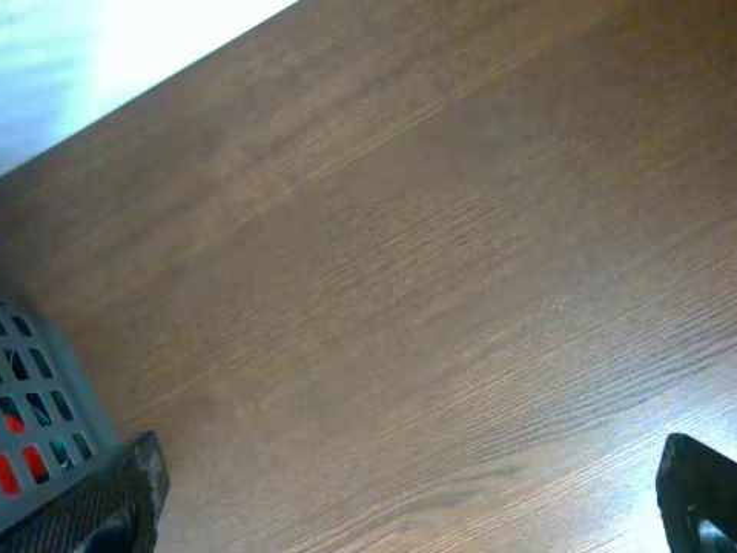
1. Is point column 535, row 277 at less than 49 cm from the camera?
yes
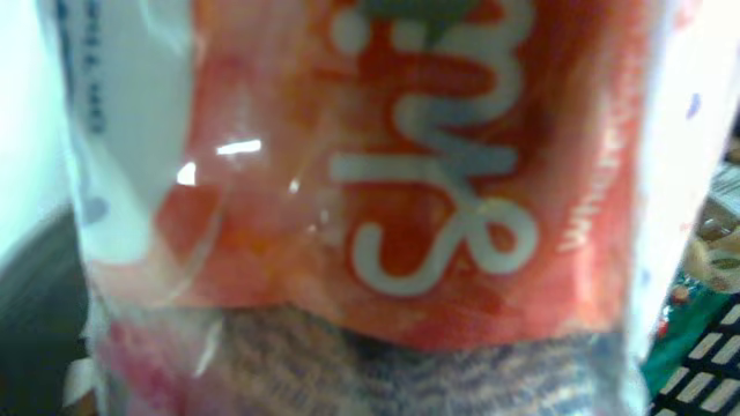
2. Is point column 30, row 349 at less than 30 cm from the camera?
yes
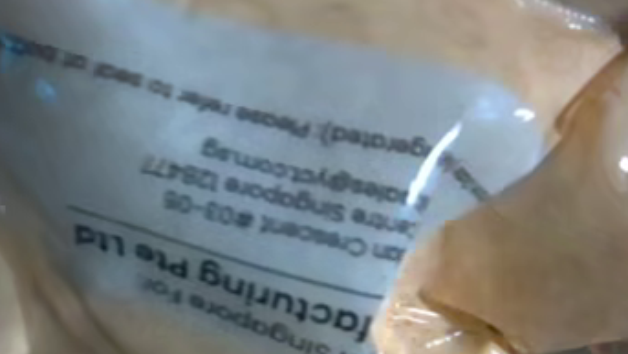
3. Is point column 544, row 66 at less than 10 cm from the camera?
yes
